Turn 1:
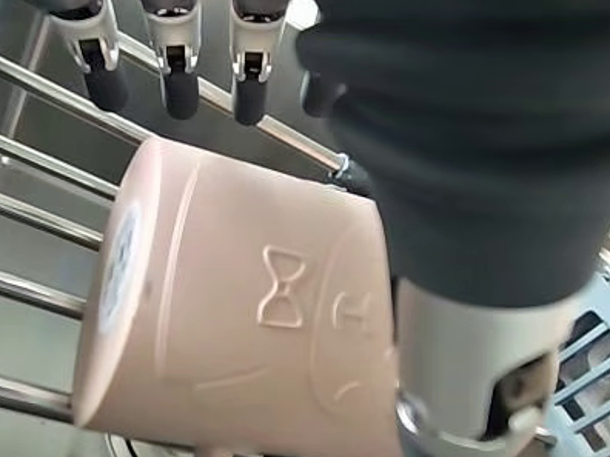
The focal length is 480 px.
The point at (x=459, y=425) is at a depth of 7.2 cm.
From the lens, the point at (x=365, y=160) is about 5.7 cm away.
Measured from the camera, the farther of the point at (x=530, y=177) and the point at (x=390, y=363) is the point at (x=390, y=363).
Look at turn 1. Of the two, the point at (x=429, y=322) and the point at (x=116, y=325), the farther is the point at (x=116, y=325).
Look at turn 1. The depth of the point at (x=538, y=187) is 4.9 cm.
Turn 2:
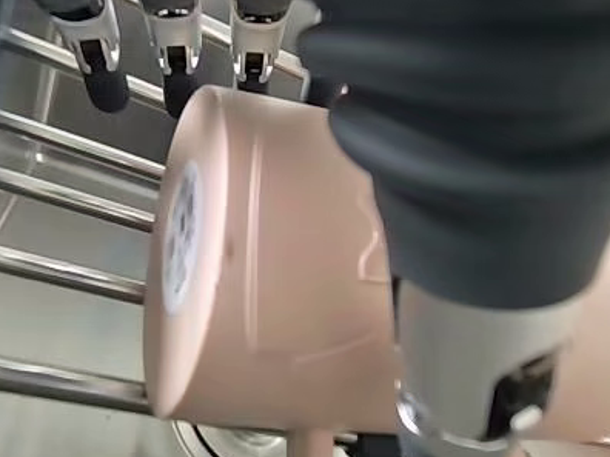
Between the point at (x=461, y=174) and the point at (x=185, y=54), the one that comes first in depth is the point at (x=461, y=174).
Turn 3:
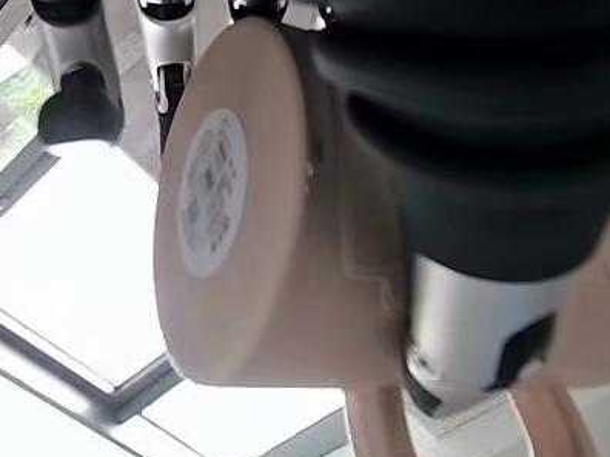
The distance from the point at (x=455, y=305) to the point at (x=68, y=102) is 10.0 cm.
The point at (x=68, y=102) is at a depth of 11.2 cm.
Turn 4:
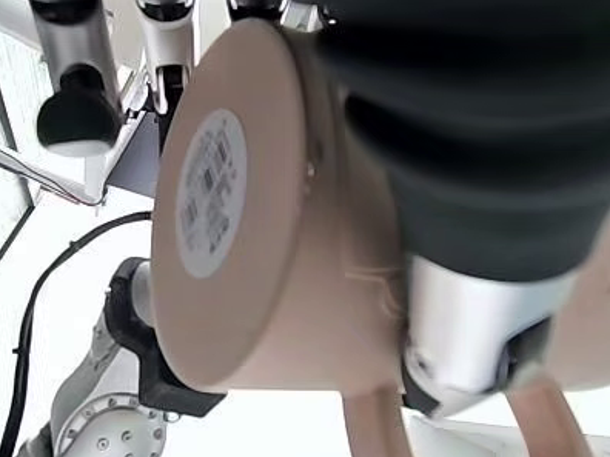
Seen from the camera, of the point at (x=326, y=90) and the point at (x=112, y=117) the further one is the point at (x=112, y=117).
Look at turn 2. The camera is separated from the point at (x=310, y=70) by 6.0 cm.
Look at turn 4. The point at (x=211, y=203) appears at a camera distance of 10.0 cm.
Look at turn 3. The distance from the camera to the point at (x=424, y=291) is 7.5 cm.
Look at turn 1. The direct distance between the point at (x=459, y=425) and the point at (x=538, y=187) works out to 3.9 cm.
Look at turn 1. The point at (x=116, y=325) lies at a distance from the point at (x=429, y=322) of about 6.2 cm.
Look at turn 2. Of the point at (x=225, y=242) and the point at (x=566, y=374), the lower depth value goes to the point at (x=225, y=242).
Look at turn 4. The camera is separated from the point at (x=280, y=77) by 8.2 cm.
